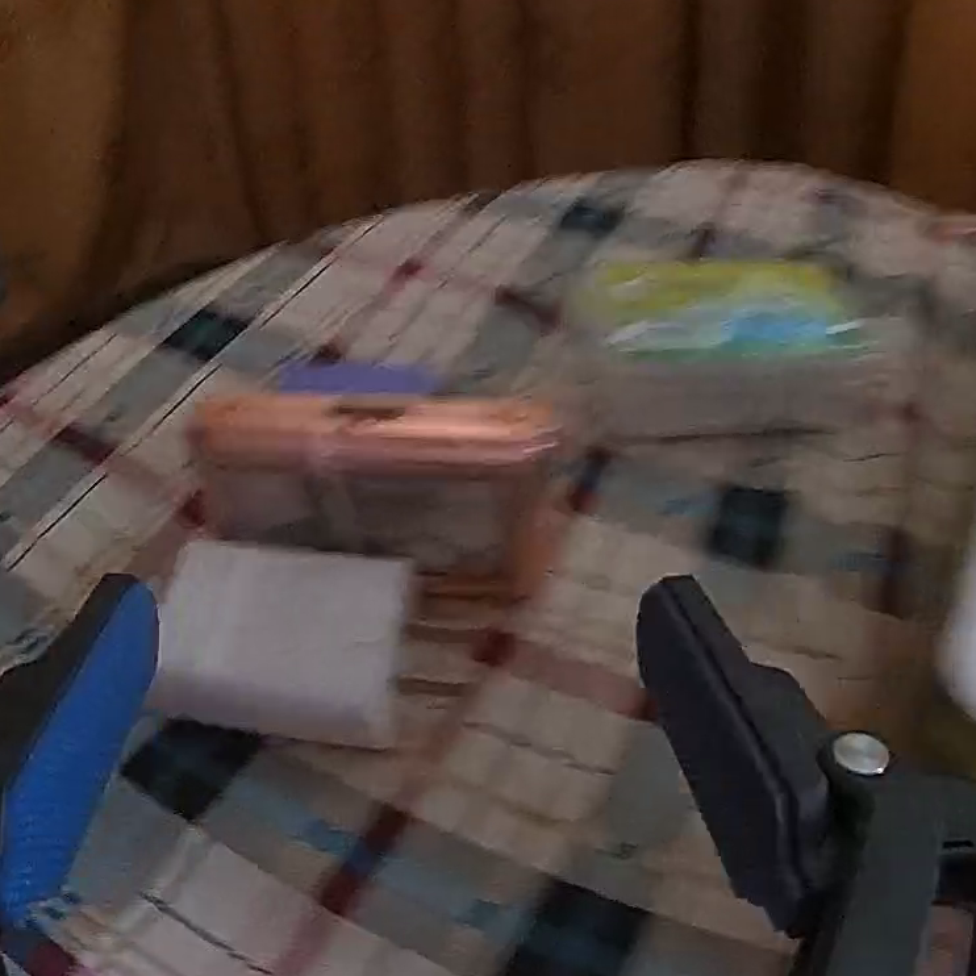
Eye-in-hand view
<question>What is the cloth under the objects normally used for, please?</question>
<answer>It is normally used to cover and protect a surface such as a table.</answer>
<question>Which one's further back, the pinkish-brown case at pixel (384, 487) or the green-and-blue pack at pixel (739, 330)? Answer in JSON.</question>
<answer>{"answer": "green-and-blue pack"}</answer>
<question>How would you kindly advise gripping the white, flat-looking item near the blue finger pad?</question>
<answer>Please close the jaws gently on its opposite edges, so that it isn't crushed or bent.</answer>
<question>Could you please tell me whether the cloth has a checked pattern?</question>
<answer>Yes, it does.</answer>
